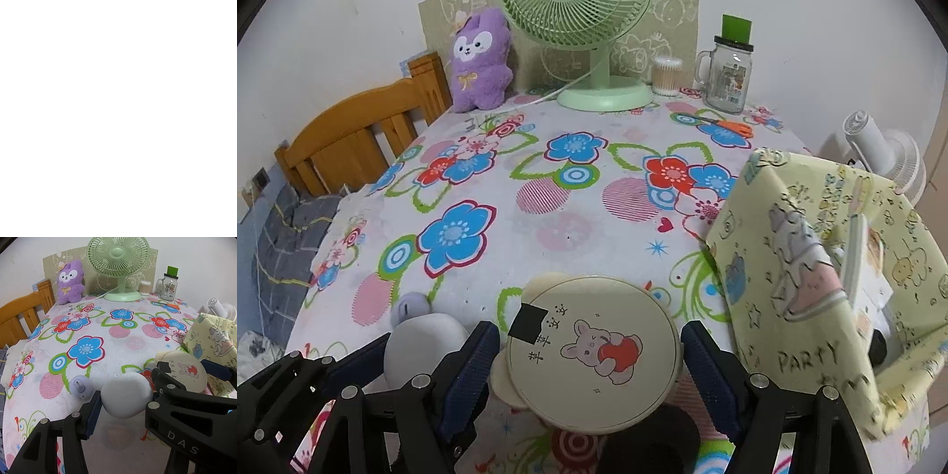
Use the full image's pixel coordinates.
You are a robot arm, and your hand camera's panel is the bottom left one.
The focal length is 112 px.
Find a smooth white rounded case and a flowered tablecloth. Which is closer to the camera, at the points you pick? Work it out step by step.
Smooth white rounded case: at (126, 395), depth ≈ 10.3 cm
Flowered tablecloth: at (88, 324), depth ≈ 29.0 cm
Comparison: 10.3 < 29.0
Closer: smooth white rounded case
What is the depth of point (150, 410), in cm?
6.3
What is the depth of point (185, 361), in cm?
14.0
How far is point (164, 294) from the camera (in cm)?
44.4
